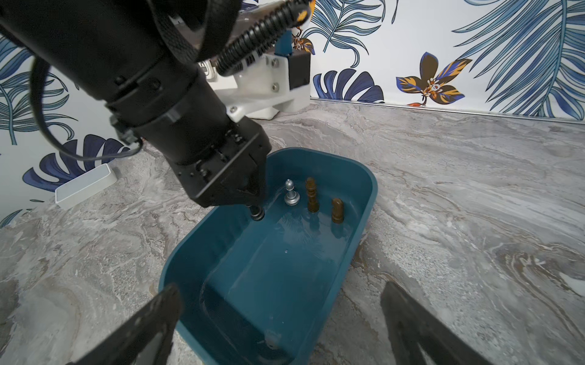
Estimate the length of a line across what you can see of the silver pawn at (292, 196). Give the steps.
Actual span ~ 3.6 cm
Opposite edges: (292, 181), (292, 205)
Span in the image = 205 - 181 = 24 px
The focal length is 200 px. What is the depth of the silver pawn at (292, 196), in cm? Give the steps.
Distance = focal length * actual span / span in the image = 200 * 3.6 / 24 = 30.0 cm
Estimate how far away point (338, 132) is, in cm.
45.7
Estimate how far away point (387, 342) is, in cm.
18.8
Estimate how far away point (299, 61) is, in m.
0.166
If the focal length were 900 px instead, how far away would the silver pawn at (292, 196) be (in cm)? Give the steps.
Distance = focal length * actual span / span in the image = 900 * 3.6 / 24 = 135.0 cm
